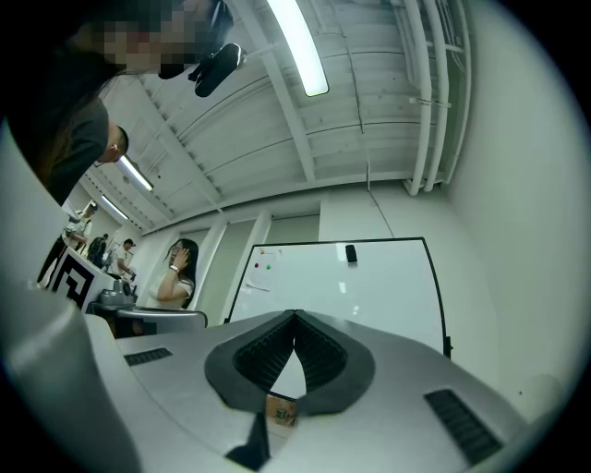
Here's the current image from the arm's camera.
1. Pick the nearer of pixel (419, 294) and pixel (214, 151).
pixel (419, 294)
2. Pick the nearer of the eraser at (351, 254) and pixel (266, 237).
the eraser at (351, 254)
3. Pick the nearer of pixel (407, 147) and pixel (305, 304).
pixel (305, 304)
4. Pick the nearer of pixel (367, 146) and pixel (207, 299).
pixel (367, 146)
